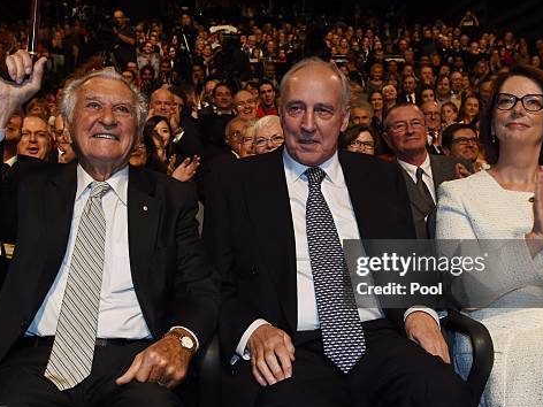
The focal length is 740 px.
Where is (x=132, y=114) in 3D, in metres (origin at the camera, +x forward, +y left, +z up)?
(2.17, 0.41, 0.26)

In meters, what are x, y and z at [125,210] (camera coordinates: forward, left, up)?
(2.08, 0.41, -0.02)

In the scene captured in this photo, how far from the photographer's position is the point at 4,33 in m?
11.7

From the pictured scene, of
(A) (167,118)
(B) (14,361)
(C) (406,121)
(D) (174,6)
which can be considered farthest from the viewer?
(D) (174,6)

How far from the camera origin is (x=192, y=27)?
1487 centimetres

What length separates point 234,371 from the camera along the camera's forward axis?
201 cm

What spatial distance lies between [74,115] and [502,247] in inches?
51.5

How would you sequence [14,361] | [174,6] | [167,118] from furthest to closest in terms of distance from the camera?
[174,6] → [167,118] → [14,361]

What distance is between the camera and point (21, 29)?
13.4 m

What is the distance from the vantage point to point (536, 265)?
6.87 ft

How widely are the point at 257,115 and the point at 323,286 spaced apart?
383 centimetres

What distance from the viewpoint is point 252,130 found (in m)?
4.05

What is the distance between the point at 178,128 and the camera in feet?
17.7

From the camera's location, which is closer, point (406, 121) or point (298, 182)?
point (298, 182)

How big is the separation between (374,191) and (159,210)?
2.11 feet

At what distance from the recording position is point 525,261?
2.10 meters

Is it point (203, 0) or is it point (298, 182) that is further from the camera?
point (203, 0)

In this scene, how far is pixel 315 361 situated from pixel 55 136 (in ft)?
9.74

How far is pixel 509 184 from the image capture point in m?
2.31

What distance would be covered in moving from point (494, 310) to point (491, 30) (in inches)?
509

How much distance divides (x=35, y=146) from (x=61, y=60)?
6753 millimetres

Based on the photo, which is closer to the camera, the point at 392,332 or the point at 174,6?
the point at 392,332

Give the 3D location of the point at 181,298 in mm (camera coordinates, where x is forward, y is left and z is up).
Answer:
(2049, 251, -264)
